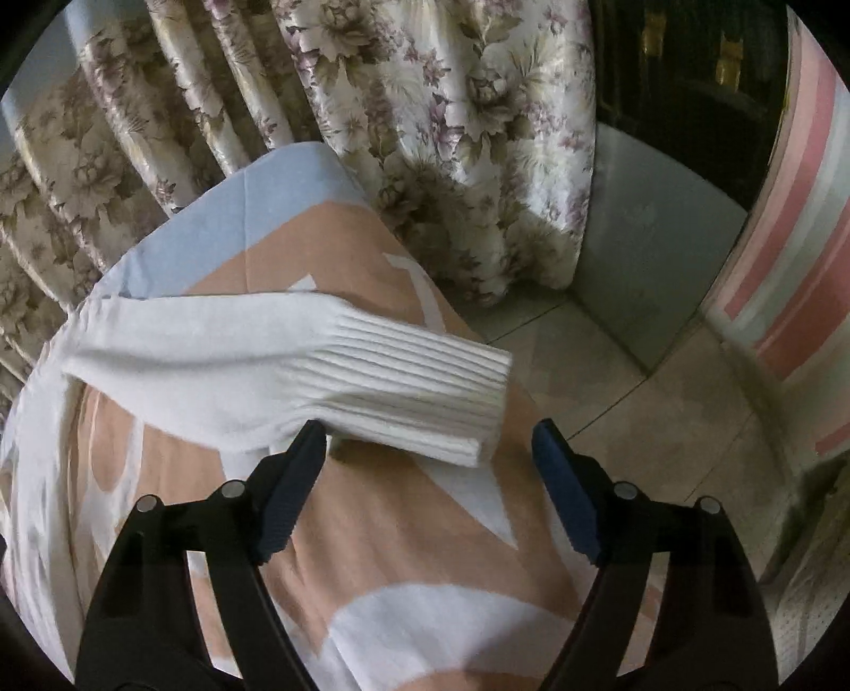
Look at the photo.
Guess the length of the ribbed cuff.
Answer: 82 mm end to end.
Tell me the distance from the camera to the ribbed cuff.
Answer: Approximately 125 mm.
